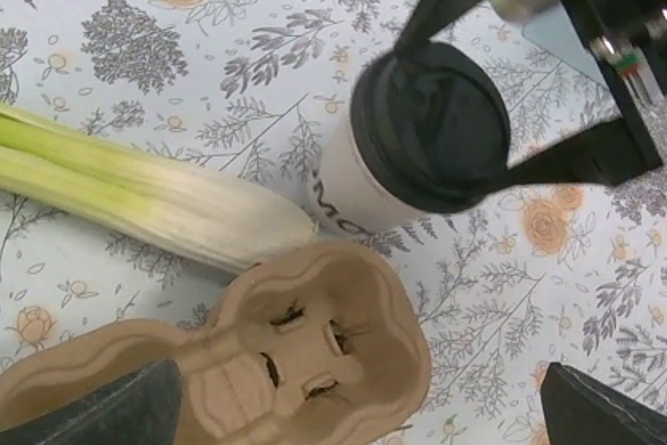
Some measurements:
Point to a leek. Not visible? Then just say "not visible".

(110,185)

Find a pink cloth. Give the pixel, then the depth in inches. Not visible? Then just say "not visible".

not visible

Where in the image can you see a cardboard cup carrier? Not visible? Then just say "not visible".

(366,315)

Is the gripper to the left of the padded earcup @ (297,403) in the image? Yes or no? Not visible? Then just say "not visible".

not visible

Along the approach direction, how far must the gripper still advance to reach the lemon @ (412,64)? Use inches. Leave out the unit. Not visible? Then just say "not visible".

not visible

